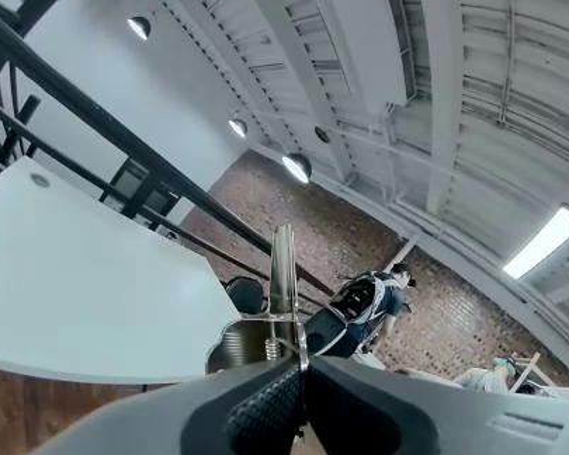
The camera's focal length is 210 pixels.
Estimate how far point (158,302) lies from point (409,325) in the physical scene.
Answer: 10.3 ft
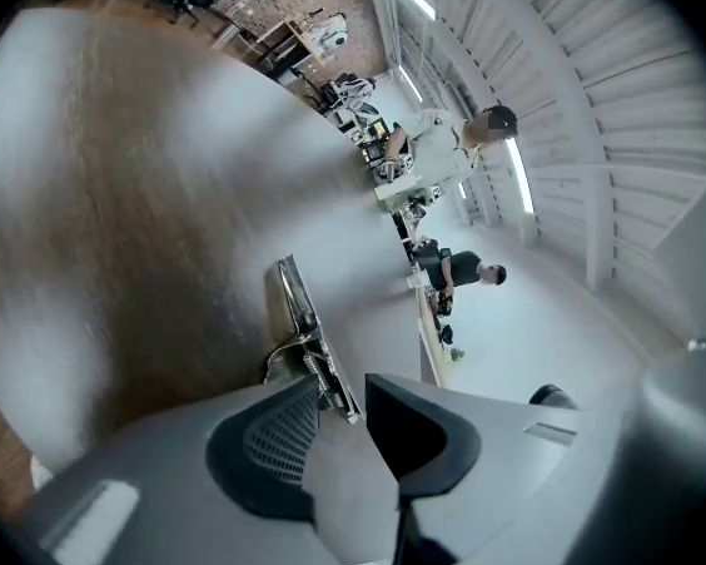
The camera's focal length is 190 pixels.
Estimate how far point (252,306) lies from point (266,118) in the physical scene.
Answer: 0.9 ft
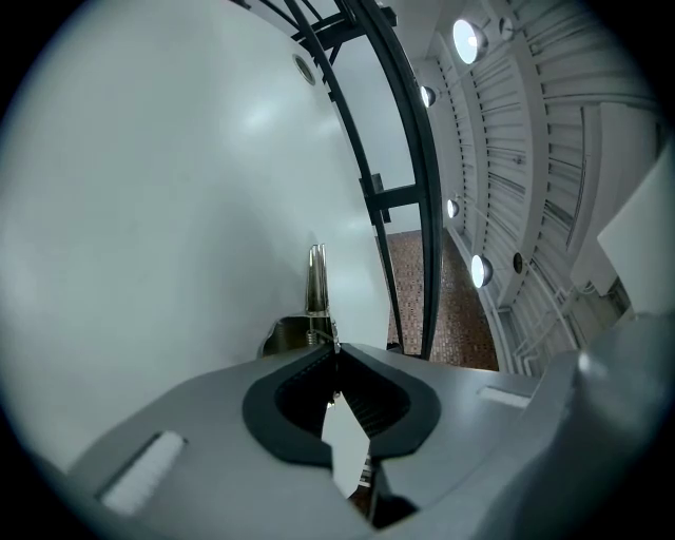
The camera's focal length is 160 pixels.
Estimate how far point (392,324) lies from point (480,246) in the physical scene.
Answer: 11.0 ft
